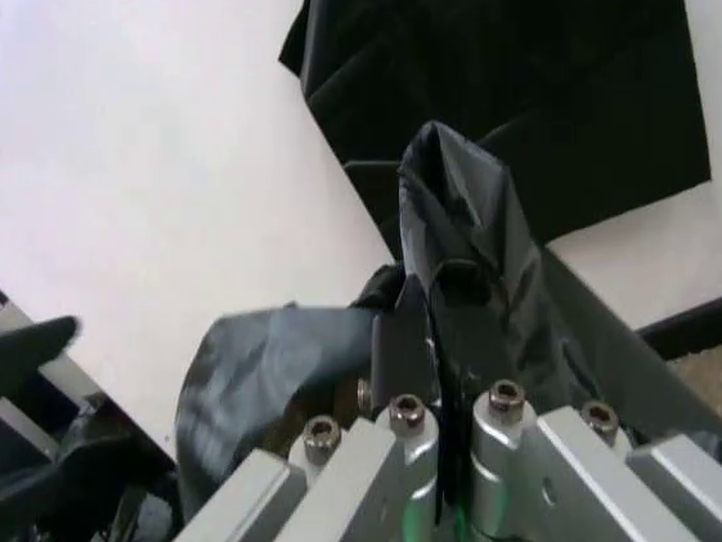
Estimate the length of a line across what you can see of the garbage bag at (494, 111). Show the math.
Physical size: about 35.5 cm
Endpoints: (312, 111), (702, 111)
Size in the image = 702 - 312 = 390 px
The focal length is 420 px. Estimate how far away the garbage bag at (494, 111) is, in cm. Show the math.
Distance = focal length * physical size / size in the image = 420 * 35.5 / 390 = 38.2 cm
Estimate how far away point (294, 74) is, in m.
0.427
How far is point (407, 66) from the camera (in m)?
0.396
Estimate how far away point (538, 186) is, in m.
0.431
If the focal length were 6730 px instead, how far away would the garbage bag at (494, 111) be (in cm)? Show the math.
Distance = focal length * physical size / size in the image = 6730 * 35.5 / 390 = 612.6 cm
